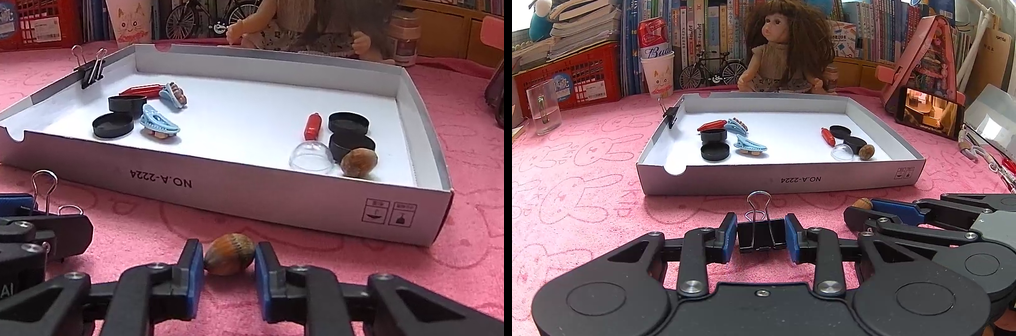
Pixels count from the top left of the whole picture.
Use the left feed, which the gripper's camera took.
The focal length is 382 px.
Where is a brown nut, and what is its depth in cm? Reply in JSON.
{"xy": [230, 252], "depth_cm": 15.5}
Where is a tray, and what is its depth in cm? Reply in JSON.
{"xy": [283, 193], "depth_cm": 18.8}
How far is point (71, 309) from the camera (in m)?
0.073
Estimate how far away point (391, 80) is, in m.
0.354
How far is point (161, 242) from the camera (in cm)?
19.0
